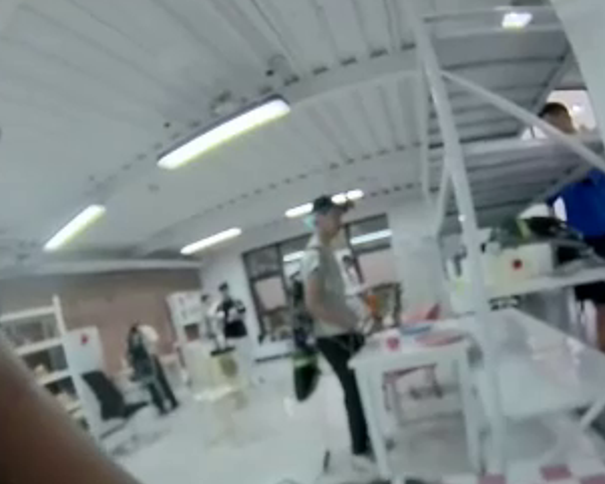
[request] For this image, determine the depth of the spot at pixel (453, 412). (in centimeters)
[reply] 178.8 centimeters
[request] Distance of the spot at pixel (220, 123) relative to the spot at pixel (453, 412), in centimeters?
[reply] 282.1 centimeters
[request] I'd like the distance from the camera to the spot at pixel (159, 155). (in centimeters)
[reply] 263.4 centimeters
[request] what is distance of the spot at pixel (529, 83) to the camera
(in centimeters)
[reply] 107.5 centimeters
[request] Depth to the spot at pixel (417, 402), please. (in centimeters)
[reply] 218.7 centimeters
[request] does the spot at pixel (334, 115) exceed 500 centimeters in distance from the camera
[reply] no
